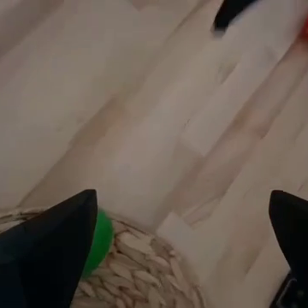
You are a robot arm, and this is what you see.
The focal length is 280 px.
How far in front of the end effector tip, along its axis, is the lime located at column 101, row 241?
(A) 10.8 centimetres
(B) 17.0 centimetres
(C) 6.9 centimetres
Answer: A
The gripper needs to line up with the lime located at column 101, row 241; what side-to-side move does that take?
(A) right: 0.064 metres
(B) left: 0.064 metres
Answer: B
